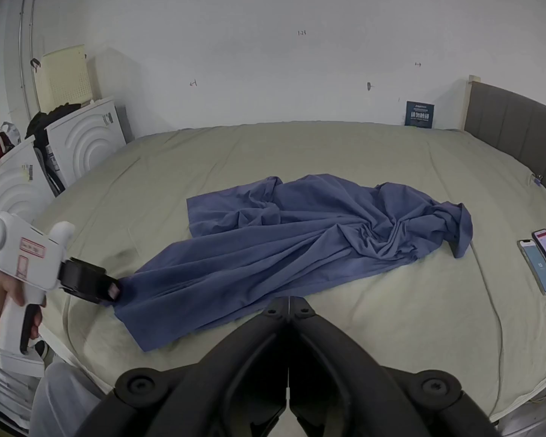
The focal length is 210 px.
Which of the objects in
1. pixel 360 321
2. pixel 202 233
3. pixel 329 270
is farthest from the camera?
pixel 202 233

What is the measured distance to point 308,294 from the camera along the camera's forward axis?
27.8cm

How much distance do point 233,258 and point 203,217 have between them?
149mm

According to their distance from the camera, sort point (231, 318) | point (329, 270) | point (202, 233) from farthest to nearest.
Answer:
point (202, 233), point (329, 270), point (231, 318)

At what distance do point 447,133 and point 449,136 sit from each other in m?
0.076

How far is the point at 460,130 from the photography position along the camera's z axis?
30.09 inches

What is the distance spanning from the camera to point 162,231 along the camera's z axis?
1.361 feet

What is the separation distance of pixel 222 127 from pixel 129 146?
22.30 inches

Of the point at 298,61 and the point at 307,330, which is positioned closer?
the point at 307,330

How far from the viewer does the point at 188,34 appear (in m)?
0.850

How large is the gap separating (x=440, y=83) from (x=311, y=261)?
4.040 ft

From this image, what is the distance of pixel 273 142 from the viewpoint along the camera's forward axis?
73.8 centimetres

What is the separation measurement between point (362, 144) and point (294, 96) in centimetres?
56.4

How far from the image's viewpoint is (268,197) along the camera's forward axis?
0.431 m

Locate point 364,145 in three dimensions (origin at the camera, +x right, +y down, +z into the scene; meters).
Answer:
(0.310, -0.250, 0.658)

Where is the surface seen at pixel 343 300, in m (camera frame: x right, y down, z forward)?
(0.093, 0.111, 0.263)

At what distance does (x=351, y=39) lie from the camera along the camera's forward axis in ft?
2.475

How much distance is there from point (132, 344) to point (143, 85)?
1508 mm

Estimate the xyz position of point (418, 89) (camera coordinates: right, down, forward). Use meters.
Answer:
(0.762, -0.686, 0.820)

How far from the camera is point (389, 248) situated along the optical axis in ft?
0.979

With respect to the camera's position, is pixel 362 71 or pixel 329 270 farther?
pixel 362 71

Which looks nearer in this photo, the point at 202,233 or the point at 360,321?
the point at 360,321

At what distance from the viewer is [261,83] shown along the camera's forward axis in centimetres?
99.4
